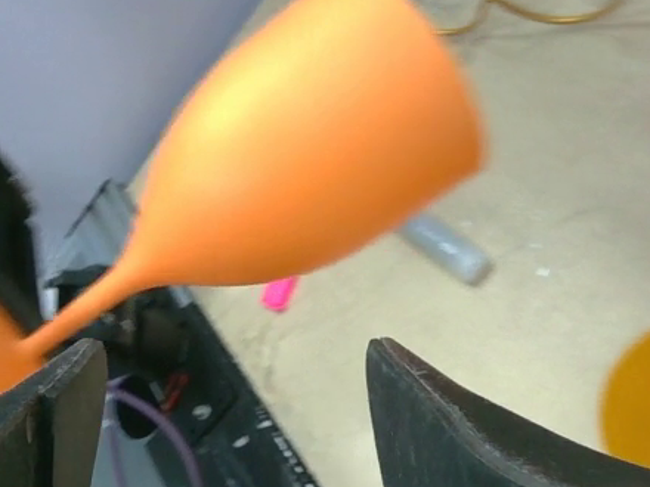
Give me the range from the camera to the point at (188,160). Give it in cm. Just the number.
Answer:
19.0
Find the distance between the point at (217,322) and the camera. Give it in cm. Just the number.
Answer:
62.3
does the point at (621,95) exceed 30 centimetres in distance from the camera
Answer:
Yes.
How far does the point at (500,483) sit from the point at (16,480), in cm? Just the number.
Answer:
6.4
